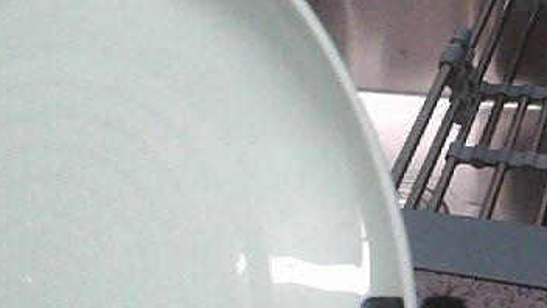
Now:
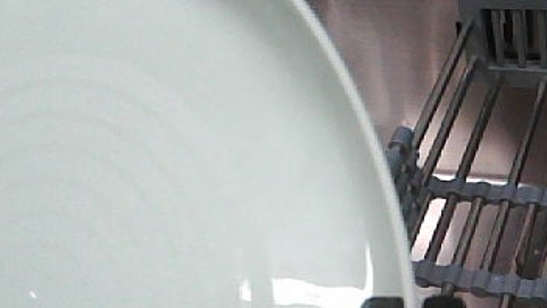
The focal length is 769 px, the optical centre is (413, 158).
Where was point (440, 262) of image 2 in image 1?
[493, 146]
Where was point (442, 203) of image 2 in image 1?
[491, 104]
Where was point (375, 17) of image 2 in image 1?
out of view
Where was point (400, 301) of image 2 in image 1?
on the gripper
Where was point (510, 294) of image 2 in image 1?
out of view
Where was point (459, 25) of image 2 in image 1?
out of view
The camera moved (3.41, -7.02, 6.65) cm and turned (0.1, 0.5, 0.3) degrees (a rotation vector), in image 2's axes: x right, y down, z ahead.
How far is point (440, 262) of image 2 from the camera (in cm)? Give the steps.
In image 1: (493, 146)
Lens distortion: small
Corrected for the turn = (493, 146) rotated by (-0.1, -0.5, -0.3) degrees = (486, 147)
Disparity in y = 147 - 262 = -115 px
Pixels from centre = 147 - 158 = -11 px
Depth = (focal length * move down - pixels from centre * move ahead) / disparity = (769 * (-7.02) - (-11) * 6.65) / (-115) = (-5398.38 - (-73.15)) / (-115) = -5325.23 / (-115) = 46.3 cm
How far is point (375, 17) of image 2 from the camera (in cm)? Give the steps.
In image 1: out of view, so can't triangulate
Estimated depth ≈ 59.7 cm
